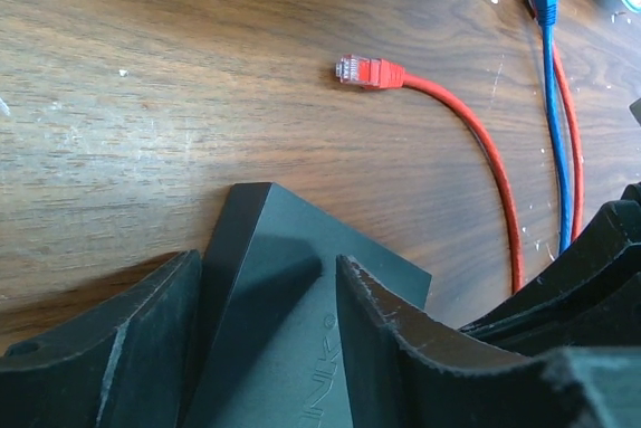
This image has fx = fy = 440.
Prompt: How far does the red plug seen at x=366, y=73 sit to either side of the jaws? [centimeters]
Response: 4.3 cm right, approximately.

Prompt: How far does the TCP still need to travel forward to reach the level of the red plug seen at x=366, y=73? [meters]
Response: 0.089 m or so.

